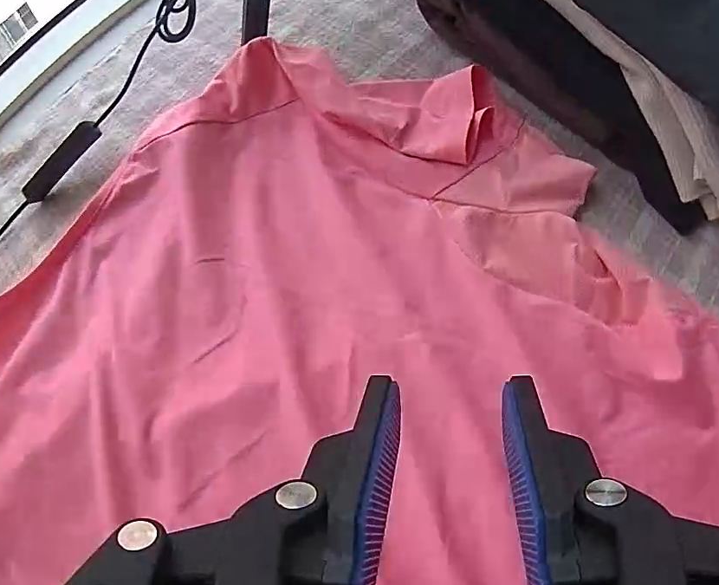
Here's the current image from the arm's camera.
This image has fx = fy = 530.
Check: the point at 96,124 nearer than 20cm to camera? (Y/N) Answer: N
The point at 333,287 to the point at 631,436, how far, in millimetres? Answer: About 185mm
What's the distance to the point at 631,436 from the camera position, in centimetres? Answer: About 25.5cm
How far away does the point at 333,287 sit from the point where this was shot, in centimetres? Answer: About 30.2cm
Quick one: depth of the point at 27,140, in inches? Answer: About 14.7in
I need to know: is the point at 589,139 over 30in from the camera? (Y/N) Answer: N
